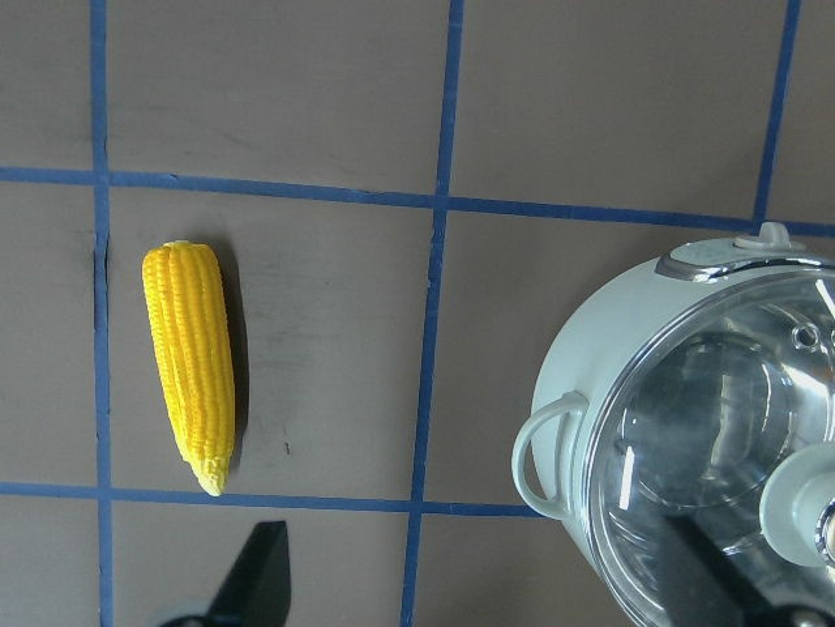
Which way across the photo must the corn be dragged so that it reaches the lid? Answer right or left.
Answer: right
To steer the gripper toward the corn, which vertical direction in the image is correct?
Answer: up
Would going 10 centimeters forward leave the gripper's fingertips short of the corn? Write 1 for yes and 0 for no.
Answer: 1
